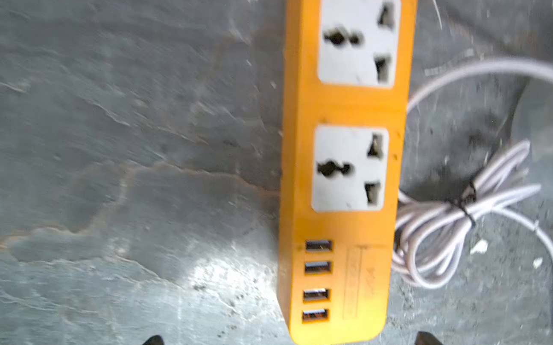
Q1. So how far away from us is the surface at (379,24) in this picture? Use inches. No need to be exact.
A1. 5 in

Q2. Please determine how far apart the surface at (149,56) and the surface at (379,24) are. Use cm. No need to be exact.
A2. 10 cm

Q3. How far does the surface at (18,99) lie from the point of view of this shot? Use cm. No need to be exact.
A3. 13 cm

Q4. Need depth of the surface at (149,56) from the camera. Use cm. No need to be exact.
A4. 13 cm

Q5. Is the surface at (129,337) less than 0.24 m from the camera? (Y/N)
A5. Y

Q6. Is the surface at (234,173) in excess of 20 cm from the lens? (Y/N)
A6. N

